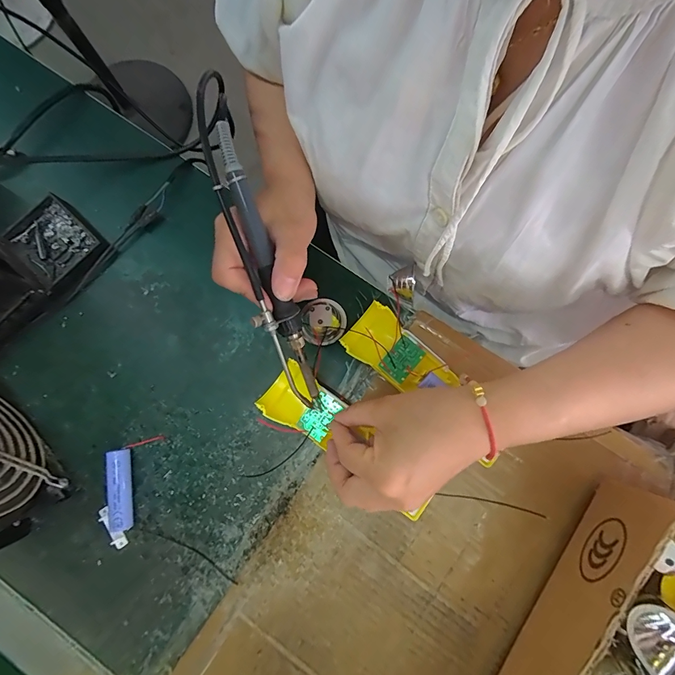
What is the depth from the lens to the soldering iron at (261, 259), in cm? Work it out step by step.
Edge pixels: (200, 78), (308, 406)
Physical span across the line of sight ≈ 24.0 cm
Span in pixels = sqrt((308 - 200)^2 + (406 - 78)^2) = 345 px
Focal length ≈ 370 px
Distance from the camera = focal length * physical span / span in pixels = 370 * 24.0 / 345 = 25.7 cm
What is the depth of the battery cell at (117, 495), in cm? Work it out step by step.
Edge pixels: (117, 450), (121, 532)
Physical span across the line of sight ≈ 6.8 cm
Span in pixels = sqrt((121 - 117)^2 + (532 - 450)^2) = 82 px
Distance from the camera = focal length * physical span / span in pixels = 370 * 6.8 / 82 = 30.7 cm
